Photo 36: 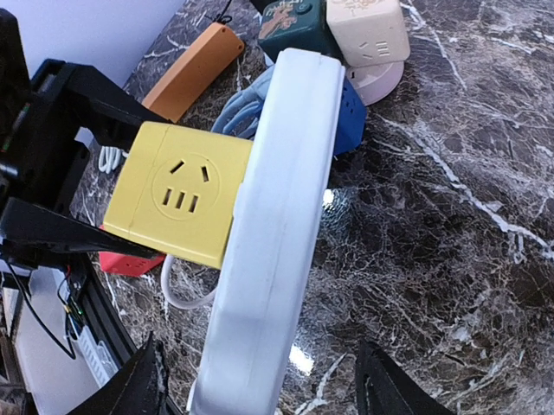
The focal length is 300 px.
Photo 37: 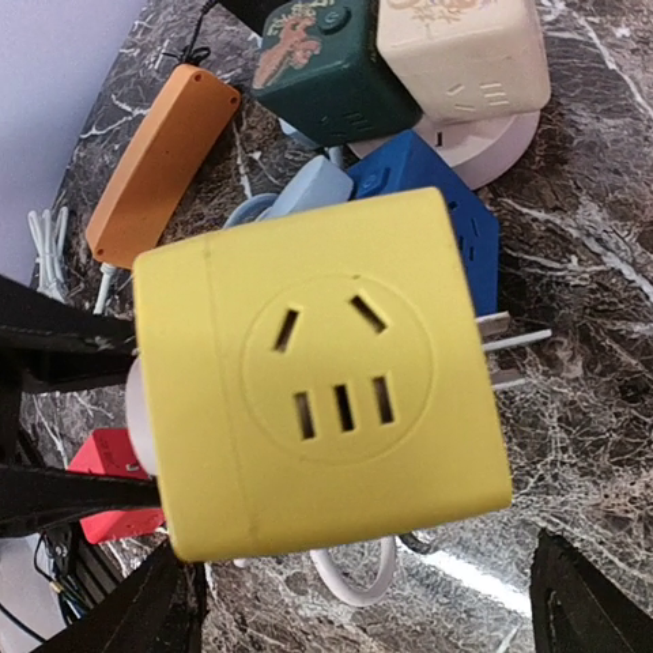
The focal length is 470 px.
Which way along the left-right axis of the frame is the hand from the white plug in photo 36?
left
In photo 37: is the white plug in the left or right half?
right
